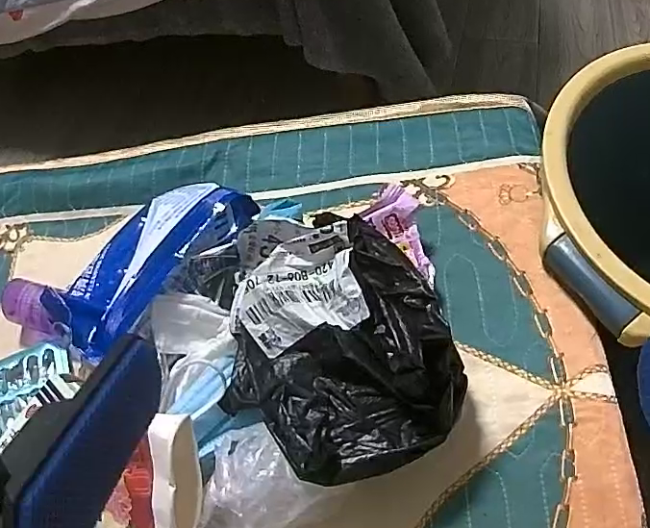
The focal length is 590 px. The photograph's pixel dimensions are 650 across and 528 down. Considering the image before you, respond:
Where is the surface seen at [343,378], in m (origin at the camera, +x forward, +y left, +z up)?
(0.271, -0.008, -0.053)

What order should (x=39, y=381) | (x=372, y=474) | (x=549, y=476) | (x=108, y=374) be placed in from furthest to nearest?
(x=39, y=381), (x=549, y=476), (x=372, y=474), (x=108, y=374)

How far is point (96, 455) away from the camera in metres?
0.090

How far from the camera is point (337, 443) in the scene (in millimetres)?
255

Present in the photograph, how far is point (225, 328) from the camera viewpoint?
13.31 inches

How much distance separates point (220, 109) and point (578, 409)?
693 mm

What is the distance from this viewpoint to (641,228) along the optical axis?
0.512m

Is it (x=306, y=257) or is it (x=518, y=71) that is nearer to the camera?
(x=306, y=257)

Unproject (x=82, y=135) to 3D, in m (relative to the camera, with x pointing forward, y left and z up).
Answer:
(0.875, 0.392, 0.192)

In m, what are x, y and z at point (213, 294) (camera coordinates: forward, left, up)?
(0.350, 0.066, -0.019)

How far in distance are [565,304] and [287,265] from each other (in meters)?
0.158

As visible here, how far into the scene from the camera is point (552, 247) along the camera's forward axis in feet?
1.038

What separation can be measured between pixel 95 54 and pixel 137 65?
12.9 cm

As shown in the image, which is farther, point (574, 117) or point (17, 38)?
point (17, 38)

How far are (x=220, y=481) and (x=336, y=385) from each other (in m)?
0.072

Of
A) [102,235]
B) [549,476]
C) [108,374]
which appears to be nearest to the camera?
[108,374]

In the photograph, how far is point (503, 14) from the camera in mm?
851

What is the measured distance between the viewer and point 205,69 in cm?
90.1

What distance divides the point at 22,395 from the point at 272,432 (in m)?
0.197

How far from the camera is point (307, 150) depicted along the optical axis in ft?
1.400

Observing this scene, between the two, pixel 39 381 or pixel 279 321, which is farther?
pixel 39 381

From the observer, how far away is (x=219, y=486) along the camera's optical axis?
26.3 cm

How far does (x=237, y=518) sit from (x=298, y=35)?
1.695 ft
